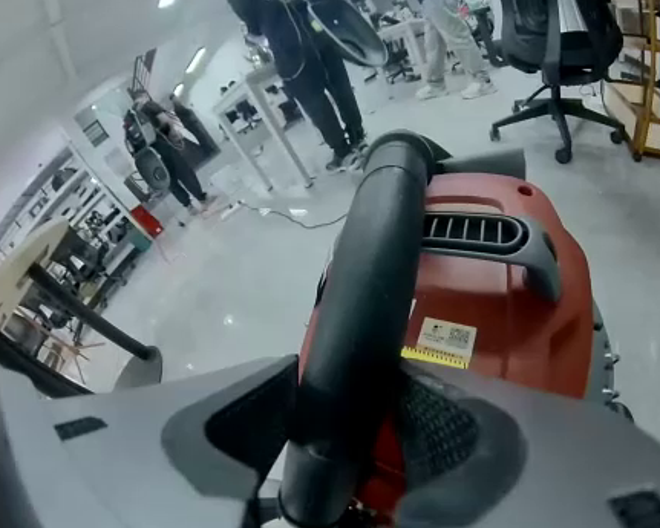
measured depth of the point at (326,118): 121 cm
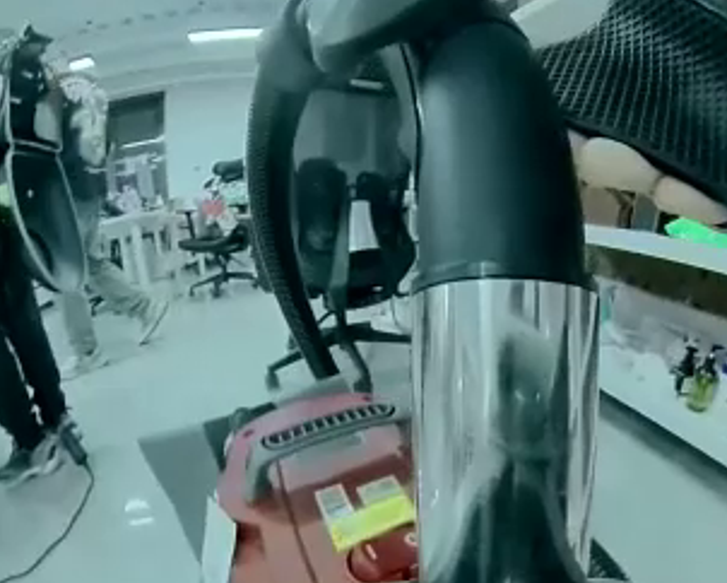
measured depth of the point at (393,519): 21 cm
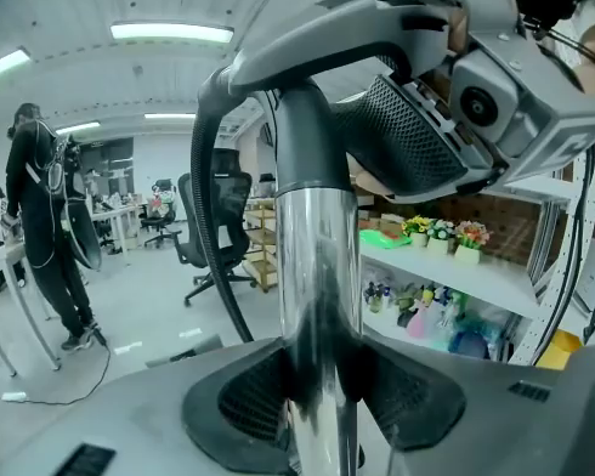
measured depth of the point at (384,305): 97 cm
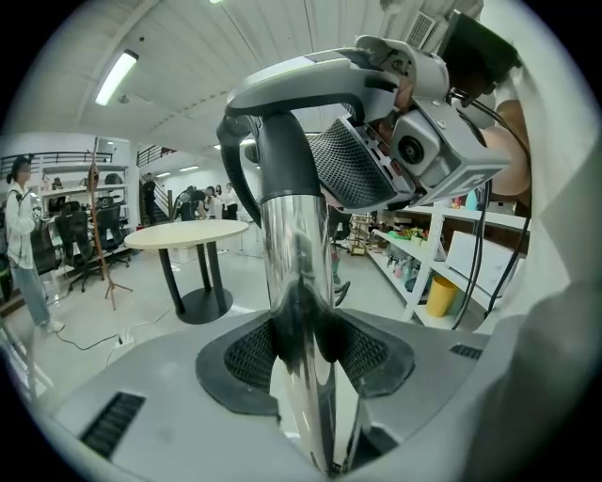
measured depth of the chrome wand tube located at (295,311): 8 cm
